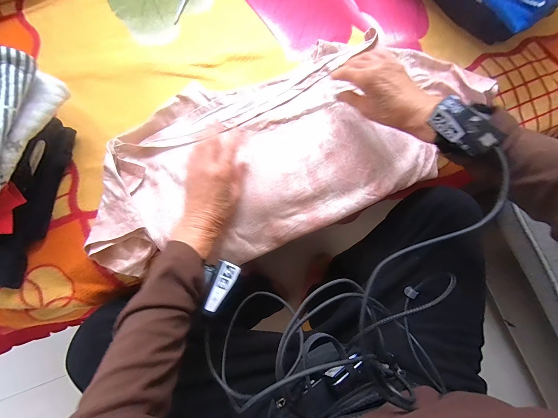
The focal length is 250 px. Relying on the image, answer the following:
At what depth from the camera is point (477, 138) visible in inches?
9.85

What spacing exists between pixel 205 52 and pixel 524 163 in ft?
1.61

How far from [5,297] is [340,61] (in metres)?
0.62

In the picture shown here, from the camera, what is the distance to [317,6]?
0.48m

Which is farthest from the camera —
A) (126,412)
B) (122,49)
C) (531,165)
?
(122,49)

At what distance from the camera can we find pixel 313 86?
425 mm

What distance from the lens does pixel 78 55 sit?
444 millimetres

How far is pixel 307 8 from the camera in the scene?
1.569ft

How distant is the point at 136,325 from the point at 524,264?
709mm

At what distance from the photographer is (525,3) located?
37.9cm

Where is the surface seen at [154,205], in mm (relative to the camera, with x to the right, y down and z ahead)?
(-187, -5, 375)

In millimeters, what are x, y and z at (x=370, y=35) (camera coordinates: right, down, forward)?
(161, -306, 443)

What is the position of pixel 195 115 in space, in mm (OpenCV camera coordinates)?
(-137, -153, 411)

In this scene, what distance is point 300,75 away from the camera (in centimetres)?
42.6

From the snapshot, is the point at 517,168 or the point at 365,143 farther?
the point at 365,143

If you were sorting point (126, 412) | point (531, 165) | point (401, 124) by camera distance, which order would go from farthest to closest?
point (401, 124)
point (531, 165)
point (126, 412)

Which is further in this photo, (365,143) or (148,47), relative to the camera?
(148,47)

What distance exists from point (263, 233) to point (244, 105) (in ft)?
0.70

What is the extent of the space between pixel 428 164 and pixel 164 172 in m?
0.42

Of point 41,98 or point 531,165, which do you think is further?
point 41,98

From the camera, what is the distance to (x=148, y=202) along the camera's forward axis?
14.78 inches

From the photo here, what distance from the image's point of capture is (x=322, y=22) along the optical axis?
47.3cm

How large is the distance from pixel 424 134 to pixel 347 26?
12.01 inches
